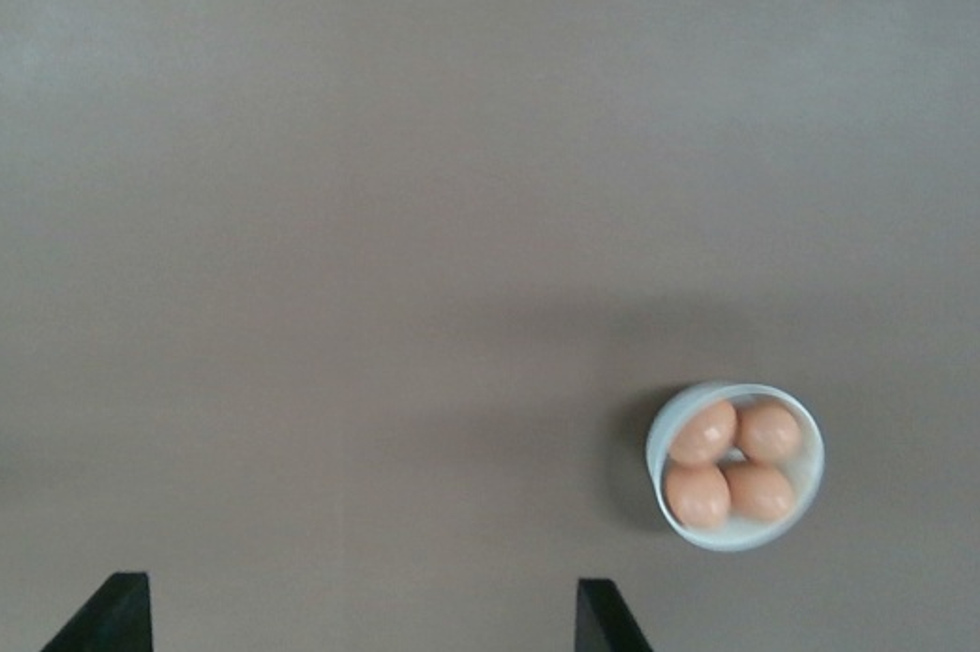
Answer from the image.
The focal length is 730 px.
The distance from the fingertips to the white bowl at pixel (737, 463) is 0.425 m.
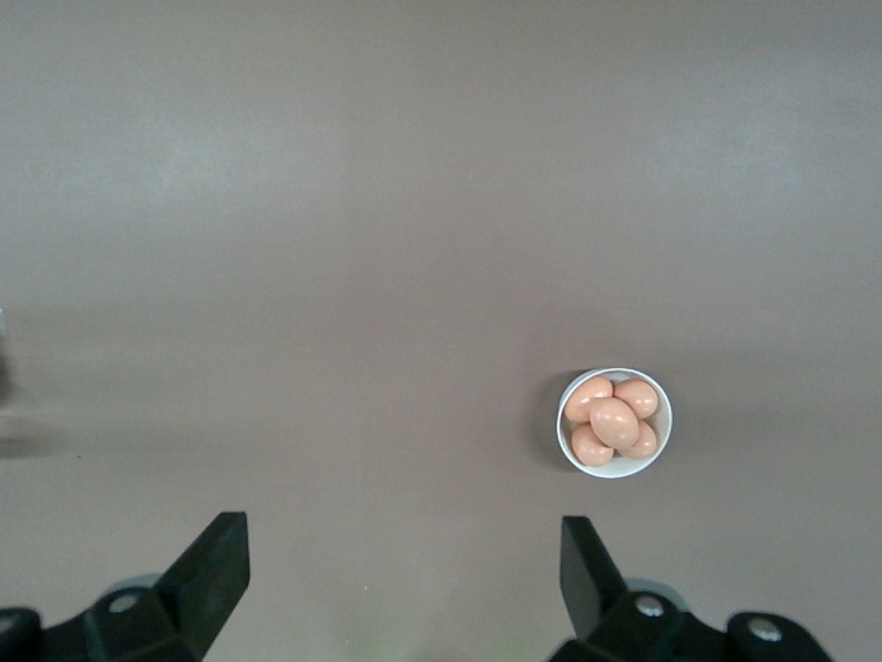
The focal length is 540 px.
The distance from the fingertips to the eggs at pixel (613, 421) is 0.398 m.
